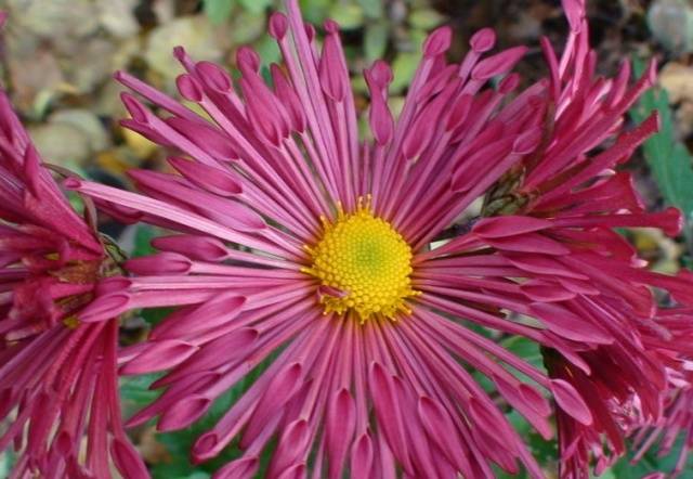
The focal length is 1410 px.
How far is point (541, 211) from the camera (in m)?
0.23
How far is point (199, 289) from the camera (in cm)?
21.8
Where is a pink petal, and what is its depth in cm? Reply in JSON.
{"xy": [509, 225], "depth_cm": 22.3}
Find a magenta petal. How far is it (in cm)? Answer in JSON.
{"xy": [203, 316], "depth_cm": 21.5}
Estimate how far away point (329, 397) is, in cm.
22.7
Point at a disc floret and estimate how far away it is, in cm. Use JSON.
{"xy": [362, 266], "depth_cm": 24.4}
